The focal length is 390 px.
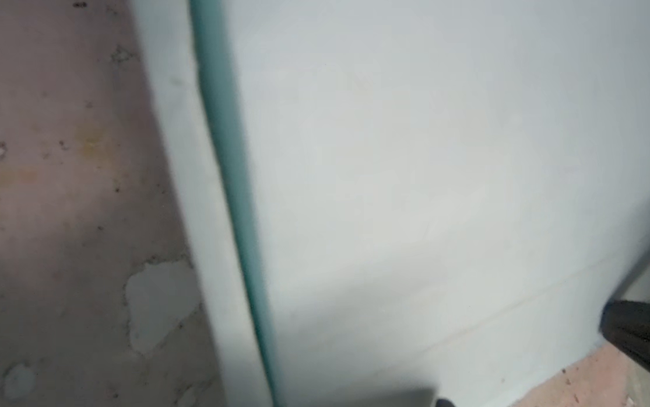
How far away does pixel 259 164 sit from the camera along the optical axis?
54 millimetres

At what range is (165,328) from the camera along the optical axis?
0.10 m

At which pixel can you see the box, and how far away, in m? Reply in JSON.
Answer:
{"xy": [461, 84], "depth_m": 0.064}

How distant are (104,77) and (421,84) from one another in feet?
0.26

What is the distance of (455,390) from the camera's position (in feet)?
0.31

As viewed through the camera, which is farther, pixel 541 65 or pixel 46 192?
pixel 46 192

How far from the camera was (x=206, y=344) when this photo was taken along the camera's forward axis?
0.10 m

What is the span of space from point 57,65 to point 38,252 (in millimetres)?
41

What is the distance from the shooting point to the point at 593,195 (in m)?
0.10

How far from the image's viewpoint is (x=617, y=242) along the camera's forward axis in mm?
110

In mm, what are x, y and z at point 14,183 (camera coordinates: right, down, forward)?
(-70, -5, 91)

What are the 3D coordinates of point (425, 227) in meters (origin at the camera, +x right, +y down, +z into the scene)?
(0.018, 0.004, 0.071)

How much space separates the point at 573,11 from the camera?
0.07 m

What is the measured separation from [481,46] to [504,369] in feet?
0.26

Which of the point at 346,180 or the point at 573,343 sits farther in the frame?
the point at 573,343

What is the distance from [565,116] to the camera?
0.08m

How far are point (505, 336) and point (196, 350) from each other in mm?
79

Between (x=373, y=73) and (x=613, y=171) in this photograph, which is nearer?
(x=373, y=73)
